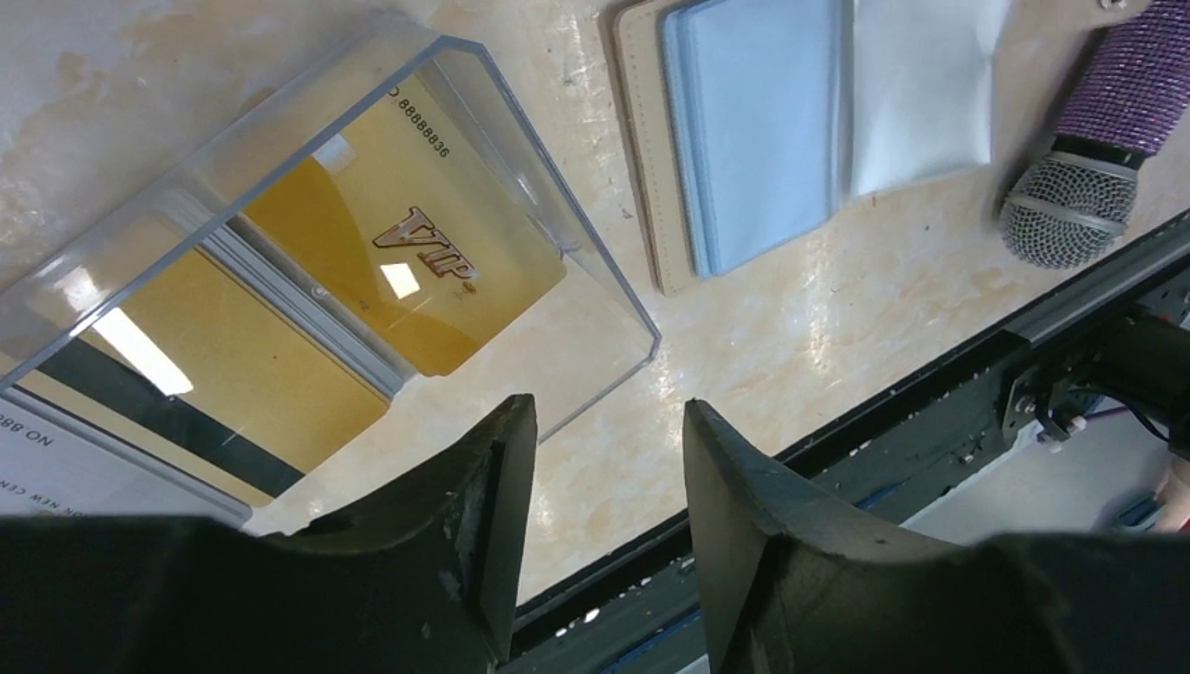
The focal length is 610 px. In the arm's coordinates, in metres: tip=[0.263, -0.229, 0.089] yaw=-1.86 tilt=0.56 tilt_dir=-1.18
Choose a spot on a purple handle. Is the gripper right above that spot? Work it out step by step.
Purple handle: pixel (1130, 98)
Spot straight below the gripper: (522, 310)
Error right in the picture ~ 0.270 m
Error up in the picture ~ 0.050 m
Picture right, in the arm's axes = (cos(yaw), sin(yaw)) = (cos(-1.86), sin(-1.86)) = (-0.285, -0.958)
Picture up, in the arm's axes = (-sin(yaw), cos(yaw)) = (0.958, -0.285)
Move = error right * picture right + error up * picture up = 0.270 * (-0.285, -0.958) + 0.050 * (0.958, -0.285) = (-0.029, -0.273) m
Target = tip + move = (0.263, -0.229) + (-0.029, -0.273) = (0.234, -0.502) m
Distance to move = sqrt((-0.029)**2 + (-0.273)**2) = 0.275 m
Lined up (within 0.02 m)? 0.275 >= 0.02, so no
